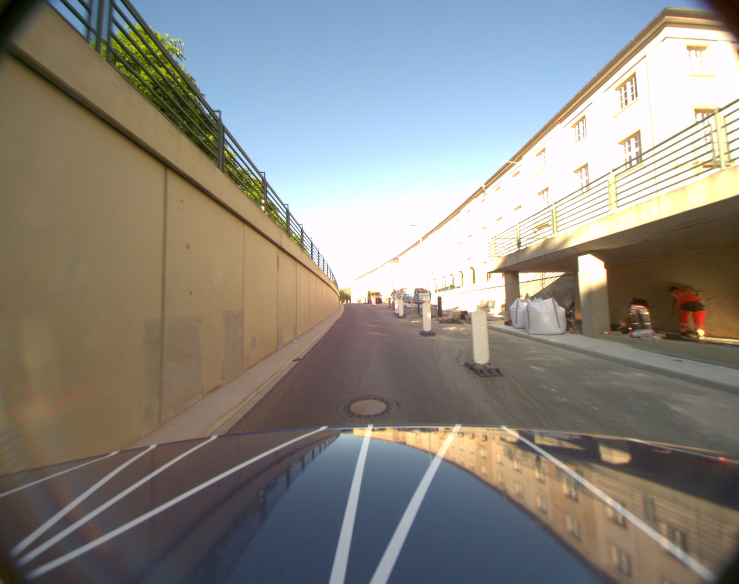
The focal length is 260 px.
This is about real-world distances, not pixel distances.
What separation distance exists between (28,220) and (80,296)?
0.64 m

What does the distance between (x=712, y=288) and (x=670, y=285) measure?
110 cm

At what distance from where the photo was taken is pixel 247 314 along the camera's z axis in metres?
5.31

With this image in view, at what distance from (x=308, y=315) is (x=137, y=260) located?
27.3ft

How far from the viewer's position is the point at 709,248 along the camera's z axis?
277 inches

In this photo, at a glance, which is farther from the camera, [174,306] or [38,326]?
[174,306]

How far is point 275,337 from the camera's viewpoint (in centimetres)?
684

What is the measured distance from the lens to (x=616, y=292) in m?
10.9

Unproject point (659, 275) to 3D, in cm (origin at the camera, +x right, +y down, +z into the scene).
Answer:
(1031, -67, 927)

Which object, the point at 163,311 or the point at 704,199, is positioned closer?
the point at 163,311

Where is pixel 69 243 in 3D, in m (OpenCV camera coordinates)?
(-2.49, -0.43, 2.14)

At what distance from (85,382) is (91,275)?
94 centimetres

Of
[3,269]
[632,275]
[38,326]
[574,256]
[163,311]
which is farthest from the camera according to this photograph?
[632,275]

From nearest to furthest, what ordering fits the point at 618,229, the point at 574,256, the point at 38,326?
the point at 38,326, the point at 618,229, the point at 574,256

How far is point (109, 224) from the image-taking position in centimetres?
249

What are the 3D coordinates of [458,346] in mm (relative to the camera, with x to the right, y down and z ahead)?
(2750, 1644, 8208)

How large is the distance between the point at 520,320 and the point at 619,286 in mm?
4915

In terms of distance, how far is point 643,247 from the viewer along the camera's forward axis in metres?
6.36

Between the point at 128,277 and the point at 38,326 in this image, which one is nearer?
the point at 38,326

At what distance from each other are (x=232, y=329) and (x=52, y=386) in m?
2.67

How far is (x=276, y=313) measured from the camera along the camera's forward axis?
7.03 meters

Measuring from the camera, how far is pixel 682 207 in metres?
4.91

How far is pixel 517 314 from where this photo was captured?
992 centimetres
